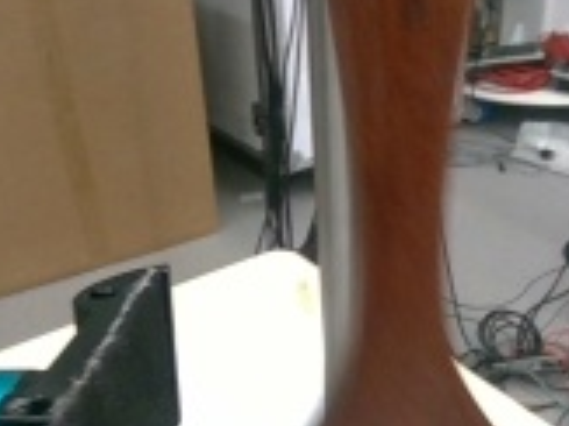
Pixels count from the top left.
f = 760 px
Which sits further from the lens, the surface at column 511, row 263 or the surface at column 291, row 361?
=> The surface at column 511, row 263
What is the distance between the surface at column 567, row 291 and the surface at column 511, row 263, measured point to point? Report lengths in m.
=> Roughly 0.20 metres
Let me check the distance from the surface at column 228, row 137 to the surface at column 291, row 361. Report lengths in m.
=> Roughly 2.18 metres
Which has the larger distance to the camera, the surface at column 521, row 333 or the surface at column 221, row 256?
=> The surface at column 221, row 256
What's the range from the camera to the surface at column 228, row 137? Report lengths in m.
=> Roughly 2.73 metres
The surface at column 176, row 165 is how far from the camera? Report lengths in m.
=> Roughly 2.19 metres
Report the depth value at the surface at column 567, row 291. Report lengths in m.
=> Roughly 1.91 metres
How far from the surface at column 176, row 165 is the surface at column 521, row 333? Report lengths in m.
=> Roughly 1.06 metres
